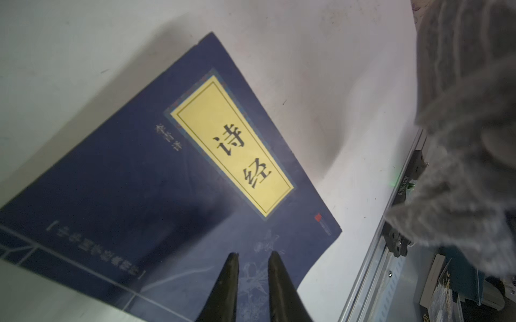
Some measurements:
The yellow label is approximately 0.030 m in width.
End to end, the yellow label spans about 0.091 m.
